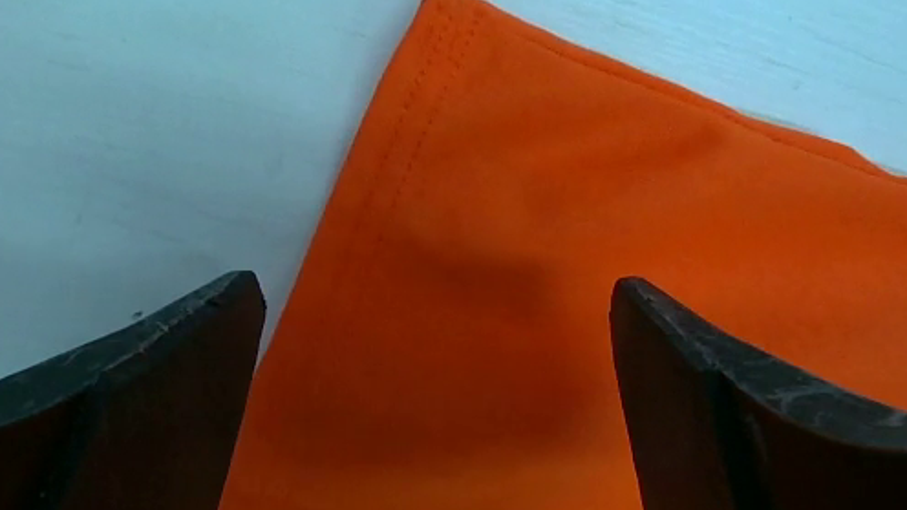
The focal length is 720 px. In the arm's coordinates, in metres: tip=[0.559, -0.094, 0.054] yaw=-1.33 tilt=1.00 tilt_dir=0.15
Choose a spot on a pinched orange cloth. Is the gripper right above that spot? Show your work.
Pinched orange cloth: at (432, 488)
Where the gripper would land: (421, 291)
Error right in the image: about 0.003 m
Error up in the image: about -0.049 m
Image right, in the arm's axes = (cos(yaw), sin(yaw)) = (cos(-1.33), sin(-1.33)) = (0.238, -0.971)
Image up, in the arm's axes = (-sin(yaw), cos(yaw)) = (0.971, 0.238)
Move = error right * image right + error up * image up = 0.003 * (0.238, -0.971) + (-0.049) * (0.971, 0.238) = (-0.047, -0.015) m
Target = tip + move = (0.559, -0.094) + (-0.047, -0.015) = (0.512, -0.109) m
Length of the move = sqrt((-0.047)^2 + (-0.015)^2) = 0.049 m
Lined up (within 0.02 m)? 0.049 >= 0.02, so no
